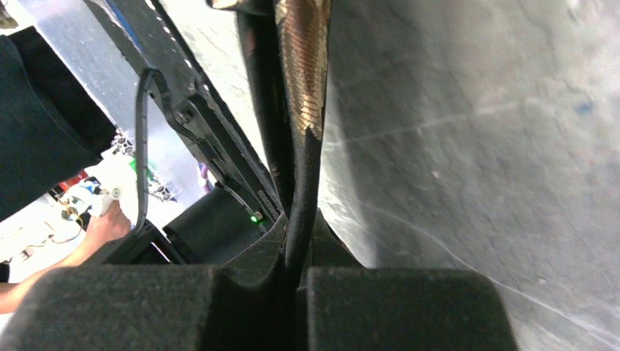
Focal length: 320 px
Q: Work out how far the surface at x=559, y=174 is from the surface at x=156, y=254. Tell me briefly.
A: Straight line: 20.5 centimetres.
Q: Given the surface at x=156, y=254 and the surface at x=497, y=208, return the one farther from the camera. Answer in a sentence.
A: I think the surface at x=156, y=254.
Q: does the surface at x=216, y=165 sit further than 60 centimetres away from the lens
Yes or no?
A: No.
